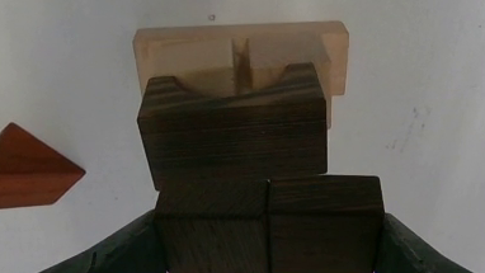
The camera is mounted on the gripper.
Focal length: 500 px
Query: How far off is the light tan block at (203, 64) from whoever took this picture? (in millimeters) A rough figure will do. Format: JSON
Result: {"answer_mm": 182}
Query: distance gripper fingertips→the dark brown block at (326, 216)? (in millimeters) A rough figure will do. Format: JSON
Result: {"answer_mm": 25}
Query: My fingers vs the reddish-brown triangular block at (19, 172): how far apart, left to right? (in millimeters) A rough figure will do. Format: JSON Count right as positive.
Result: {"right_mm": -113}
